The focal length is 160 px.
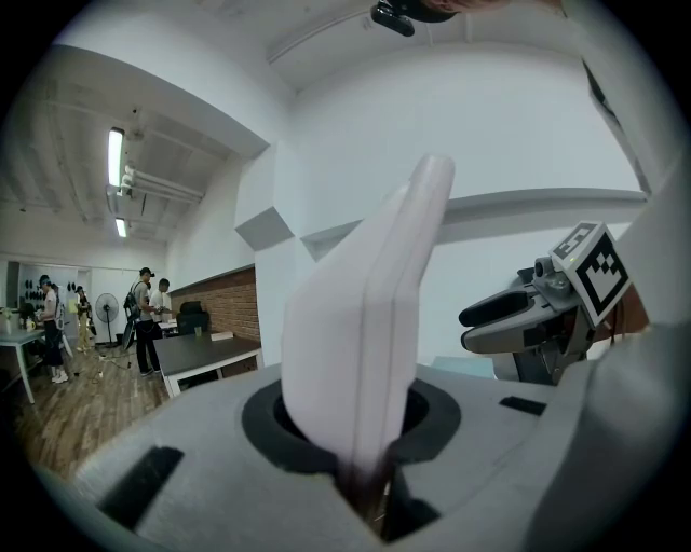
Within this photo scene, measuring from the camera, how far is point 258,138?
0.792 meters

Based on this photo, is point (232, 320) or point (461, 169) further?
point (232, 320)

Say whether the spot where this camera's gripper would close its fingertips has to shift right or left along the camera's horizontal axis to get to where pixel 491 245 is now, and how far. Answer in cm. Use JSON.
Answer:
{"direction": "right", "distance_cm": 69.5}

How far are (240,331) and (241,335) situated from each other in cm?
4.8

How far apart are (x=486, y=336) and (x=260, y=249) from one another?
1203 millimetres

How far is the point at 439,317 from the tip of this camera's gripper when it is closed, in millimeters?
777

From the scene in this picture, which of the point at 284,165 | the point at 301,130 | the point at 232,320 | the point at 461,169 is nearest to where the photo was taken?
the point at 461,169

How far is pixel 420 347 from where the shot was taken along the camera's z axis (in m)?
0.747

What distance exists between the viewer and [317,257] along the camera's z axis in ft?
3.439

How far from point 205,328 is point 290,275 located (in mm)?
2079

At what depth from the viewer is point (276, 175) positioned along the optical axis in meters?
0.812

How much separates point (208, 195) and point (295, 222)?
222.2 centimetres

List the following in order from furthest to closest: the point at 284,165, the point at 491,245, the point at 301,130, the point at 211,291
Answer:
the point at 211,291
the point at 301,130
the point at 284,165
the point at 491,245

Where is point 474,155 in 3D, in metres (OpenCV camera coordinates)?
(0.577, -0.529, 0.509)

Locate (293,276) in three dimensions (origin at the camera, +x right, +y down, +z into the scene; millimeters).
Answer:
(-291, 13, 894)

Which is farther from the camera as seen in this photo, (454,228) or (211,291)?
(211,291)

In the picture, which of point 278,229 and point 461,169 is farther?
point 278,229

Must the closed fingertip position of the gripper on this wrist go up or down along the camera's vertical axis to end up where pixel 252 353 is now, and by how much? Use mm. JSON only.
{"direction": "down", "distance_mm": 607}

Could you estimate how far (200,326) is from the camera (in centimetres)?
177.5

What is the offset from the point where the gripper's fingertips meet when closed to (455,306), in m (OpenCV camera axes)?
(0.524, 0.103, 0.578)

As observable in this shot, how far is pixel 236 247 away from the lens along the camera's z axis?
134.6cm

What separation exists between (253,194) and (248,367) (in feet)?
5.573

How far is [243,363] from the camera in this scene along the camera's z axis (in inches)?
60.38

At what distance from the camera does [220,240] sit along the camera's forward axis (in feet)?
5.015

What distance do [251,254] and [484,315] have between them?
143.9cm

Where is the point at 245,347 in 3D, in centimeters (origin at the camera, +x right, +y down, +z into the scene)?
(-88.1, 65.7, 124.6)

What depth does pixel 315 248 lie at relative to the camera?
104.3 cm
